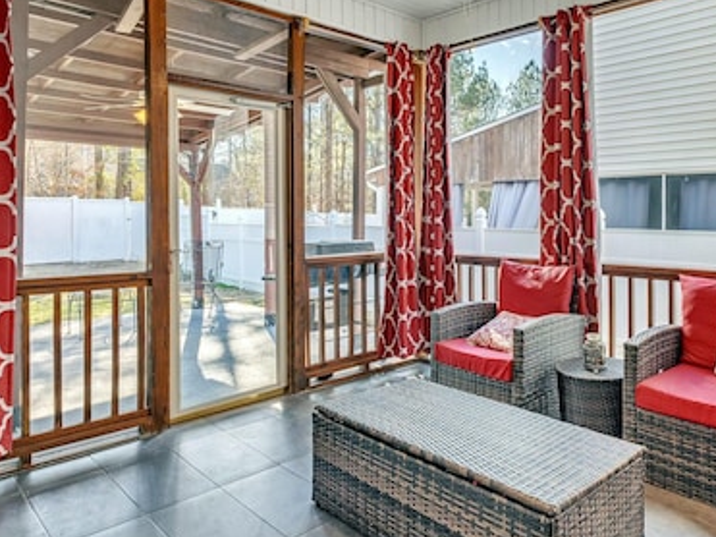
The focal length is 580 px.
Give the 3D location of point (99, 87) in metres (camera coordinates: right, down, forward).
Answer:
(-1.38, -1.00, 3.33)

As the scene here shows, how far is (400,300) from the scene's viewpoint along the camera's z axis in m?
4.57

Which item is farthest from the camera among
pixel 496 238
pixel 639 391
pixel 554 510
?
pixel 496 238

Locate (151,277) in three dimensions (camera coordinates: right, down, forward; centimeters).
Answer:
(-115, 3, 355)

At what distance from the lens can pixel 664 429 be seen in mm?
2512

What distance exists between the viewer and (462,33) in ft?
14.2

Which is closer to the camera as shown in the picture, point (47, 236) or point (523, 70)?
point (47, 236)

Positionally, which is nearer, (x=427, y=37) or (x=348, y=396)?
(x=348, y=396)

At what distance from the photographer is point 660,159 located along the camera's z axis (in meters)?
4.50

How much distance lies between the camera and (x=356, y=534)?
2.44 metres

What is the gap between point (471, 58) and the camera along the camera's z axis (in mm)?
4480

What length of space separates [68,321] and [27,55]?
1.38 m

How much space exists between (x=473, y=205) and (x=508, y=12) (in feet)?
5.32

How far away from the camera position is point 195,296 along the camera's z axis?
379 cm

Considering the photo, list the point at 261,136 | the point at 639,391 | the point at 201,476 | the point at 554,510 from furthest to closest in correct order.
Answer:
the point at 261,136
the point at 201,476
the point at 639,391
the point at 554,510

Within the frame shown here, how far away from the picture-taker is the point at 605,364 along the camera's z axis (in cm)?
322

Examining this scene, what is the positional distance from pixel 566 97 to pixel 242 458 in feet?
9.25

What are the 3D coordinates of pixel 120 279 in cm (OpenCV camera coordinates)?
(-128, 4, 347)

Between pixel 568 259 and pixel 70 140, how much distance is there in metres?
2.93

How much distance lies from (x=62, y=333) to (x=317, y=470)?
5.39 feet

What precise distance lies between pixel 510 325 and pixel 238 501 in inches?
68.6

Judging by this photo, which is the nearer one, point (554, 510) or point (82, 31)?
point (554, 510)

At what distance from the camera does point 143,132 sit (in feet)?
11.3
